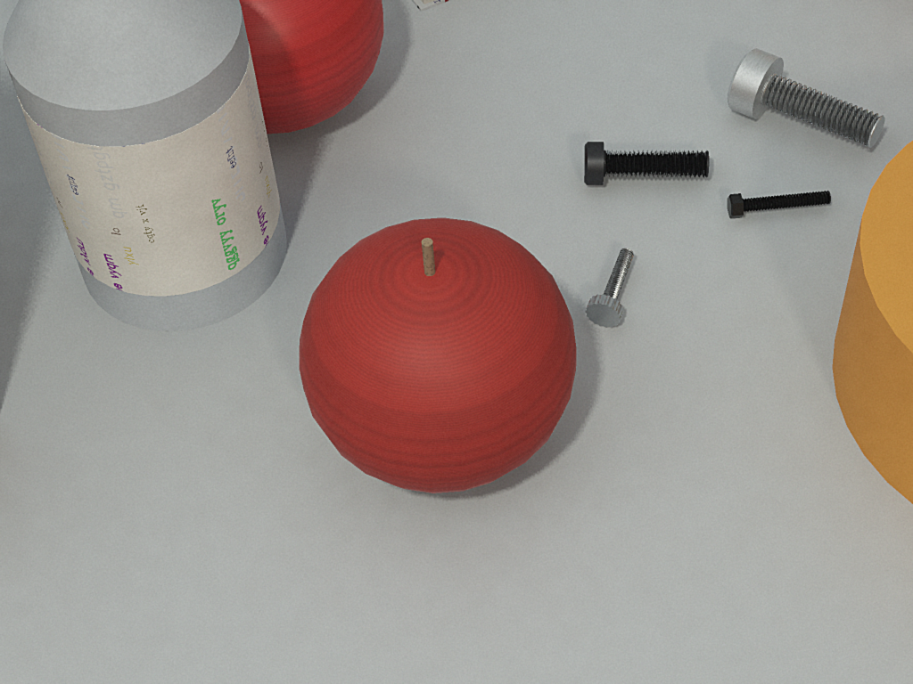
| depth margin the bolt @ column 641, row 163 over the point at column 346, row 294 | 9 cm |
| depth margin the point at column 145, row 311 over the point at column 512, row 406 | 7 cm |
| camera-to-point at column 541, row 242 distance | 45 cm |
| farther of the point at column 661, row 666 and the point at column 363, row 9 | the point at column 363, row 9 |
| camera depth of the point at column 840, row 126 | 45 cm |
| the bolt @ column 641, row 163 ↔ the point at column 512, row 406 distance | 12 cm |
